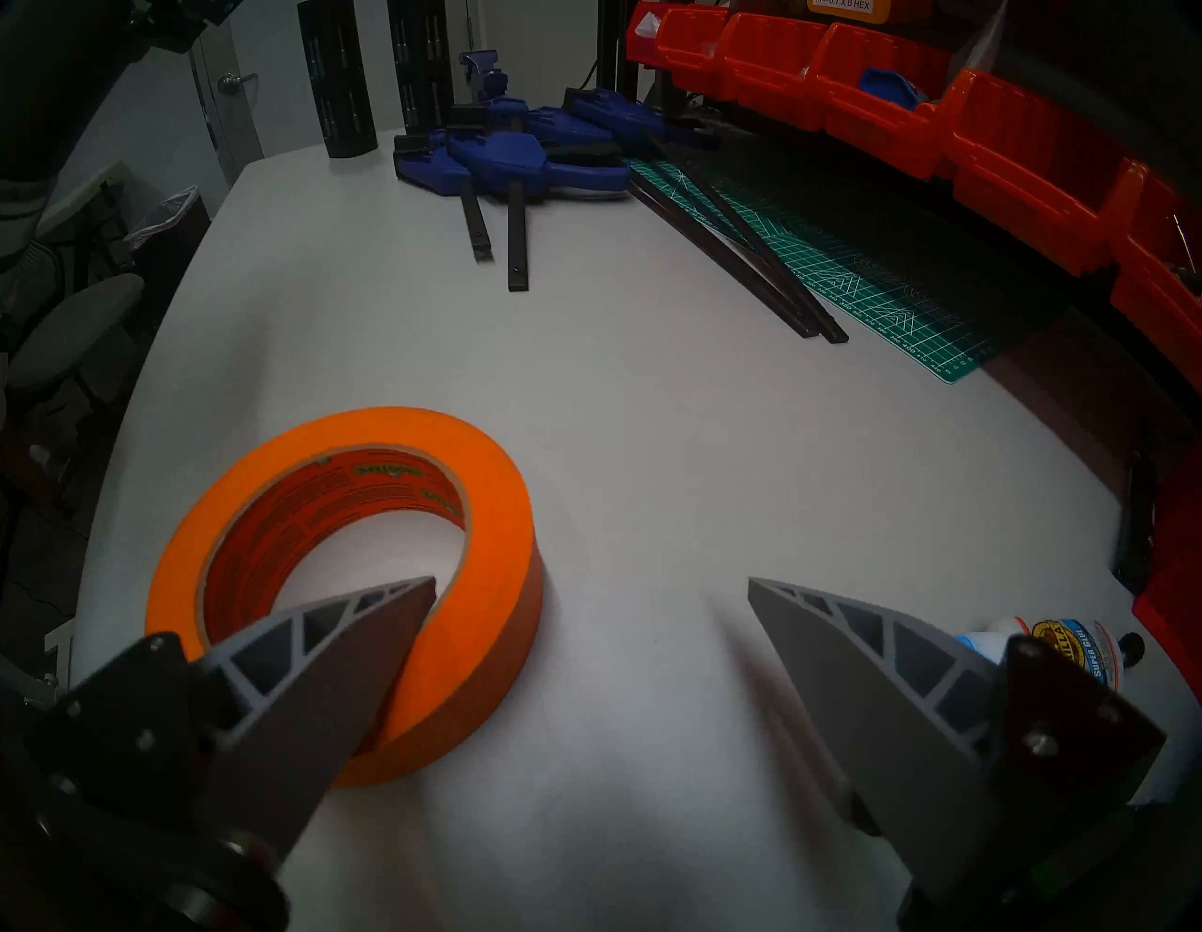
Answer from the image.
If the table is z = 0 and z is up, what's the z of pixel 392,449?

It's 4.3 centimeters up.

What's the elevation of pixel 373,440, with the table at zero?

It's 4.4 centimeters up.

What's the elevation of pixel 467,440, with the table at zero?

It's 4.7 centimeters up.

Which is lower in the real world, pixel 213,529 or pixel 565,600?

It's pixel 565,600.

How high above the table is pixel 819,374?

Its height is 0.0 centimeters.

